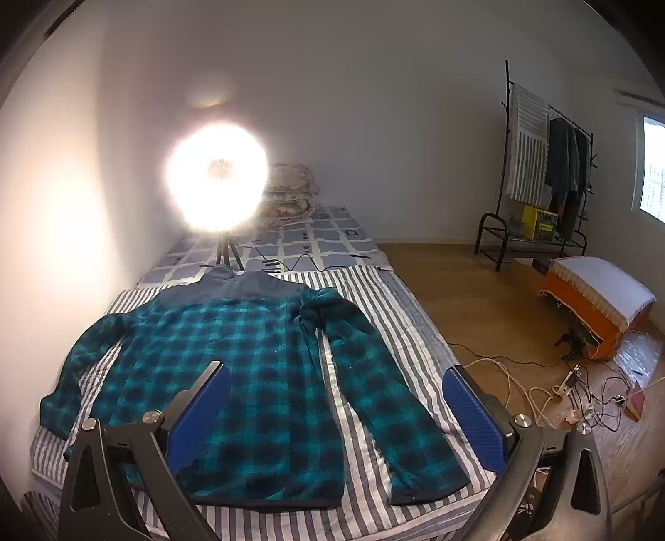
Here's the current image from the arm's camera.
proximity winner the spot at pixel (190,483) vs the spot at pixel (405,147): The spot at pixel (190,483)
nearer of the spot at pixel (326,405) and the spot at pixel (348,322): The spot at pixel (326,405)
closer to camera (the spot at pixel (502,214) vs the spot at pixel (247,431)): The spot at pixel (247,431)
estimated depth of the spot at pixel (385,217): 199 cm
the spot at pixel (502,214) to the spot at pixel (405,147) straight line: 118 cm
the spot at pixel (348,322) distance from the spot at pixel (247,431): 31 cm
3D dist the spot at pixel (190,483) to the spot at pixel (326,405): 25 cm
